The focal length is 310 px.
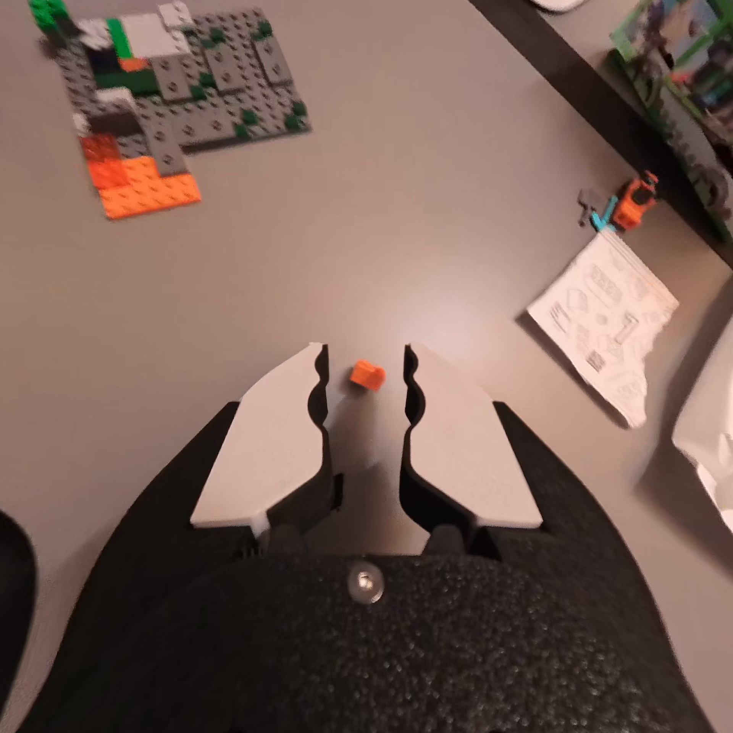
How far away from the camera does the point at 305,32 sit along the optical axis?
0.708 ft

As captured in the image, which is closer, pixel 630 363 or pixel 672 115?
pixel 630 363

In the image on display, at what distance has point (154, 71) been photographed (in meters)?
0.185

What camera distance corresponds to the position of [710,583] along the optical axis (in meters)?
0.185

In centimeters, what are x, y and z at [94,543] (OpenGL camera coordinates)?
(-12.6, -8.2, -14.3)

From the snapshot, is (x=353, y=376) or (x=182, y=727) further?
(x=353, y=376)

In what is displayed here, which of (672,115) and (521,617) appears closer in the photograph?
(521,617)

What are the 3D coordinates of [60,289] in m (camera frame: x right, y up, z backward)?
(-0.160, 0.040, -0.161)

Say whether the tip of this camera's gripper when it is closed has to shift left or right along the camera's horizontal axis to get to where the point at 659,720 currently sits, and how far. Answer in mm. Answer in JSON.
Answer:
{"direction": "right", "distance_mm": 36}

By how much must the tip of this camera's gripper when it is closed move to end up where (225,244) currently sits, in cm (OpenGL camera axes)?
(-8.2, 6.3, -3.5)

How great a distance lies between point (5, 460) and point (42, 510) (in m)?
0.029

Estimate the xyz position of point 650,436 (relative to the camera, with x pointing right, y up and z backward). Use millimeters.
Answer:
(183, -45, -198)

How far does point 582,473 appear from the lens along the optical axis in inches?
7.31

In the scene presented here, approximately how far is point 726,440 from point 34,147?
1.376 feet

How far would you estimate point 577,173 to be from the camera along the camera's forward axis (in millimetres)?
230

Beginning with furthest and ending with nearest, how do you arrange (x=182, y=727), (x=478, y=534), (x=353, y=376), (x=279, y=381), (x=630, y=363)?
(x=630, y=363) → (x=353, y=376) → (x=279, y=381) → (x=478, y=534) → (x=182, y=727)

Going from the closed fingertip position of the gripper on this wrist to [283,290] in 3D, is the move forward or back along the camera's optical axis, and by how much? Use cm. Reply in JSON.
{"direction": "forward", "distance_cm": 3.5}

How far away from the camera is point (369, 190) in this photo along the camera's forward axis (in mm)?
200

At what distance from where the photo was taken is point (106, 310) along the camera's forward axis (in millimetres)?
163

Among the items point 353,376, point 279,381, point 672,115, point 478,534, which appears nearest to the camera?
point 478,534

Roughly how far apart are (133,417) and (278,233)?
12.8 cm

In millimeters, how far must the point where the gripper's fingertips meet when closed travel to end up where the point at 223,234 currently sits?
114

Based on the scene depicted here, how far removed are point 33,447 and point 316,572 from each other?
0.584 feet

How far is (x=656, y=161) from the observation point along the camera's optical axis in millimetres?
245

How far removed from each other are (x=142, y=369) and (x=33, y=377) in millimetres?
49

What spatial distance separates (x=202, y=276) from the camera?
17.4 cm

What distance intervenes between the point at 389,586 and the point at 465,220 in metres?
0.216
